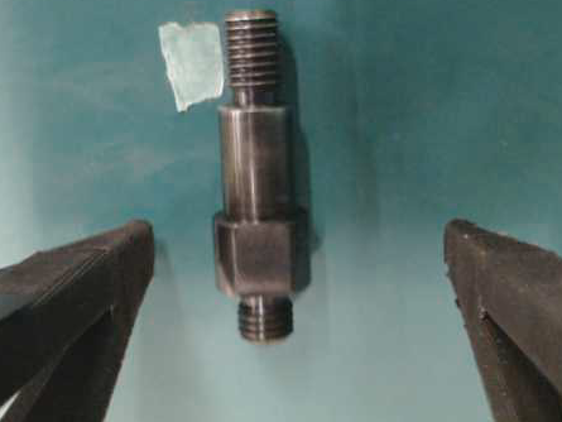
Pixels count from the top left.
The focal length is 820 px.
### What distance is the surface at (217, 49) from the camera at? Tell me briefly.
Somewhere near 153 millimetres.

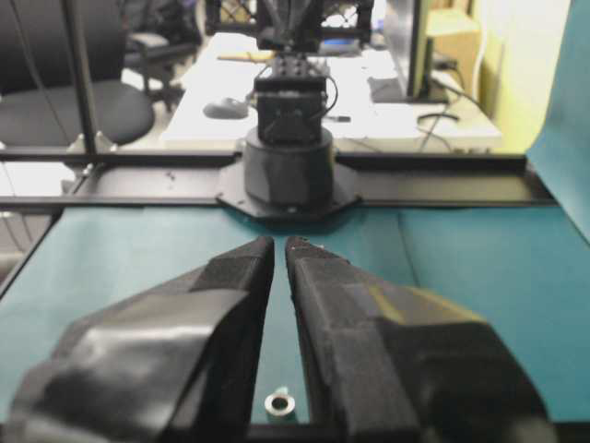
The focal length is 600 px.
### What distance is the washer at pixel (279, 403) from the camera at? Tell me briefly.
Somewhere near 429 millimetres.

